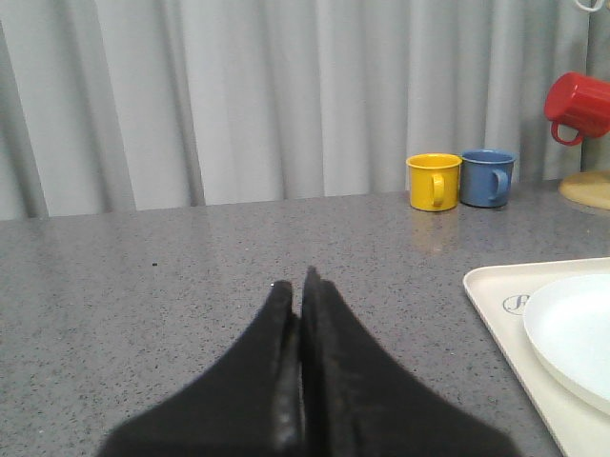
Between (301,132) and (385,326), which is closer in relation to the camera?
(385,326)

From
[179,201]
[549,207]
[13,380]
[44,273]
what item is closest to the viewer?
[13,380]

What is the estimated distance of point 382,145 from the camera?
0.76m

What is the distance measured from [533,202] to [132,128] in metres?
0.61

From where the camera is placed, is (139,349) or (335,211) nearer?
(139,349)

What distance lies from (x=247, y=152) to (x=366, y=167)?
19.4 centimetres

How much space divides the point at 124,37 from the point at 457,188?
533 millimetres

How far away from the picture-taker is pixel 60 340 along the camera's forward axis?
44.4cm

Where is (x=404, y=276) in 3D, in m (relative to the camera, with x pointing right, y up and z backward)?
(0.107, -0.075, -0.505)

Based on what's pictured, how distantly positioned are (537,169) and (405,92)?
25.8 centimetres

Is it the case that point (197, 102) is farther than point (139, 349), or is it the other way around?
point (197, 102)

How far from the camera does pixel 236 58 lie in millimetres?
696

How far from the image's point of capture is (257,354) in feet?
0.27

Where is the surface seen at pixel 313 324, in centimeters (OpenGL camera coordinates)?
(0.2, -2.6, -10.2)

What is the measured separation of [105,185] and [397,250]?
19.94 inches

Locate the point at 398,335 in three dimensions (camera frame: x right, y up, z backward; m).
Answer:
(0.081, -0.112, -0.409)

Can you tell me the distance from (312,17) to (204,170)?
0.29 meters

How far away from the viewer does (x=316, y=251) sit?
1.904 ft

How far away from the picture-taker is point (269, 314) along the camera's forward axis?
0.10 meters

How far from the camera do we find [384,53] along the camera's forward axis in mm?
705

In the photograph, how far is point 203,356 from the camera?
40.4 cm

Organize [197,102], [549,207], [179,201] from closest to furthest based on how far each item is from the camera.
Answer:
1. [549,207]
2. [197,102]
3. [179,201]

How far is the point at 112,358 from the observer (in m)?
0.41
